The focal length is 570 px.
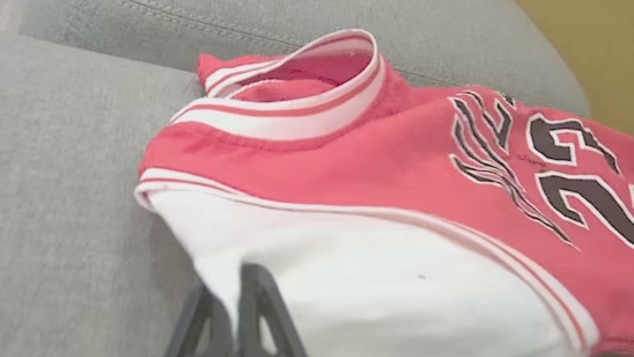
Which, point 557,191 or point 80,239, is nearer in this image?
point 80,239

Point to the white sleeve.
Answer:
(415,314)

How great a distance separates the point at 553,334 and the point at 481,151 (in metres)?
0.106

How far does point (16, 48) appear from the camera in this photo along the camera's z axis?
0.261 m

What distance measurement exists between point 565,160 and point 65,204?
215 millimetres

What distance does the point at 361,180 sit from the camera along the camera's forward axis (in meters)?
0.214

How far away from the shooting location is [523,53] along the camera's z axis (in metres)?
0.615

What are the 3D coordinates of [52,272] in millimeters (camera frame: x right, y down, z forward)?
(-83, 30, 168)

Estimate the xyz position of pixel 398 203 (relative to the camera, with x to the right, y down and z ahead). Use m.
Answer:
(0.028, 0.009, 0.206)

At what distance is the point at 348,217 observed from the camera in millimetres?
180

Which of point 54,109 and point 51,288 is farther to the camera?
point 54,109

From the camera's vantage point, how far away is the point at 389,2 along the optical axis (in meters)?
0.554

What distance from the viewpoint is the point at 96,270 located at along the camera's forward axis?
0.175 metres

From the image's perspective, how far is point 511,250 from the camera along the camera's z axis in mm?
190

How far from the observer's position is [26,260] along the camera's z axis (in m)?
0.167

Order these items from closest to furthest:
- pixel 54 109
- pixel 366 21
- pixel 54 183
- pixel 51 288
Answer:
pixel 51 288 → pixel 54 183 → pixel 54 109 → pixel 366 21

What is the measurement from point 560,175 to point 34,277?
0.218 meters

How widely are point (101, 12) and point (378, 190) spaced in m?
0.316
